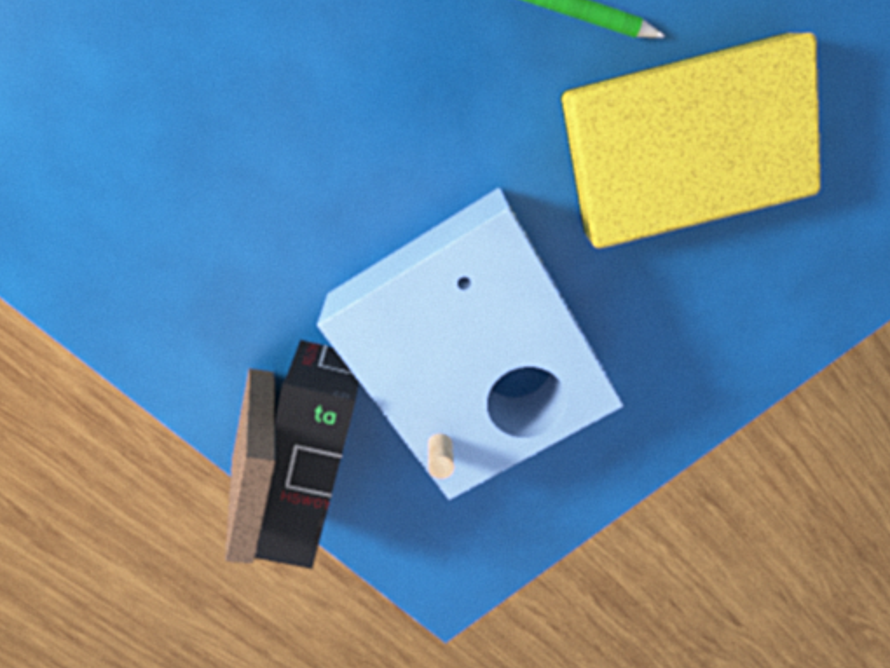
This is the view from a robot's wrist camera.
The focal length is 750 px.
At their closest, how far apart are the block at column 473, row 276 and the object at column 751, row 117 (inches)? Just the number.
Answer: 1
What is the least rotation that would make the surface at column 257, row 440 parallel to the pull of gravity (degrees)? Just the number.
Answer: 0
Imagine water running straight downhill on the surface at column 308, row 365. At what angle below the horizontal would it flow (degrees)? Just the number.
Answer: 90
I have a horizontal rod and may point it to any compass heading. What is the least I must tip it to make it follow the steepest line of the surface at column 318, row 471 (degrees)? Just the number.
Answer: 0
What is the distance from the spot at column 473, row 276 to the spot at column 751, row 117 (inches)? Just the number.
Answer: 6
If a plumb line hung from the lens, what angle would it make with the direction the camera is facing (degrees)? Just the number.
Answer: 22
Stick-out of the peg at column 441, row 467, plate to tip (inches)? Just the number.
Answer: 1
